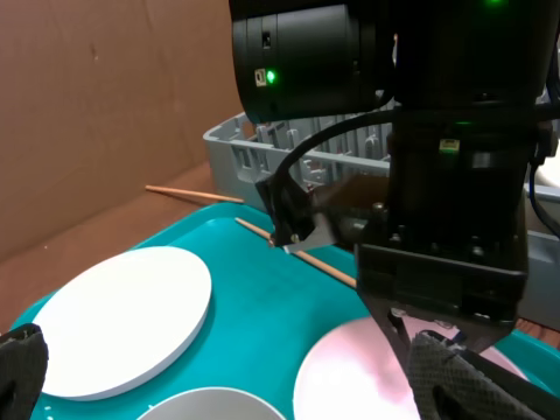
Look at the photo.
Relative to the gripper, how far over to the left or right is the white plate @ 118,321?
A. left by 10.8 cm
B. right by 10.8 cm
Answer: A
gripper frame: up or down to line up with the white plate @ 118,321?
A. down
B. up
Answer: A
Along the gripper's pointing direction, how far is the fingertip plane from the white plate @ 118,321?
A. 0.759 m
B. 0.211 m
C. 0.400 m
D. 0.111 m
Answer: B
